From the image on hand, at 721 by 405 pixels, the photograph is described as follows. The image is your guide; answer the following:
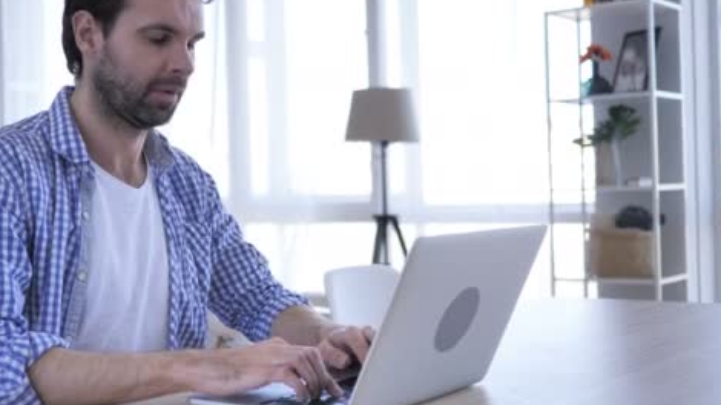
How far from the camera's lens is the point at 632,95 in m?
4.13

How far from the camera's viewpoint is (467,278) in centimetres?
125

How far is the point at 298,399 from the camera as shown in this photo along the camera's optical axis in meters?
1.23

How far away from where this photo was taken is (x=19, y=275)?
54.8 inches

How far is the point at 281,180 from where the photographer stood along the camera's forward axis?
19.0 ft

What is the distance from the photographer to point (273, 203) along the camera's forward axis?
5.85 m

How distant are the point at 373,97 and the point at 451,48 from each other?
62 centimetres

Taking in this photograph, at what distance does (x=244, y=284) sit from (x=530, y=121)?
322cm

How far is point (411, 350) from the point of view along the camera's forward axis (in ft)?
3.94

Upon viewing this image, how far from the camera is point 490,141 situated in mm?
4996

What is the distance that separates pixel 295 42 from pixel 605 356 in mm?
4303

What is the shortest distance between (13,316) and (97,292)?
0.29m

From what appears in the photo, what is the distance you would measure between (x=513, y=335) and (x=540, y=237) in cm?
51

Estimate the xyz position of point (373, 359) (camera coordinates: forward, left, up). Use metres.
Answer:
(1.12, -0.01, -0.17)

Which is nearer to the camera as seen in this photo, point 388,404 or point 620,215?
point 388,404

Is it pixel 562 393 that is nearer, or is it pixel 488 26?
pixel 562 393

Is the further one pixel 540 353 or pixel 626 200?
pixel 626 200

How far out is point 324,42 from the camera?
5.61 m

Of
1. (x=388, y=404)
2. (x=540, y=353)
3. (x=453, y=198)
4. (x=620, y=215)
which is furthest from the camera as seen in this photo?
(x=453, y=198)

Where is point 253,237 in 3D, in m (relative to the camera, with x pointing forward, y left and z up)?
(5.94, 0.62, -0.20)

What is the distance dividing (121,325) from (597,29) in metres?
3.37

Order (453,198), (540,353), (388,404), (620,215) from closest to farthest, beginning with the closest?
1. (388,404)
2. (540,353)
3. (620,215)
4. (453,198)

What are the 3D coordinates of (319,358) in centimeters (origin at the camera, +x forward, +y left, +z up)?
(124, 5, -19)
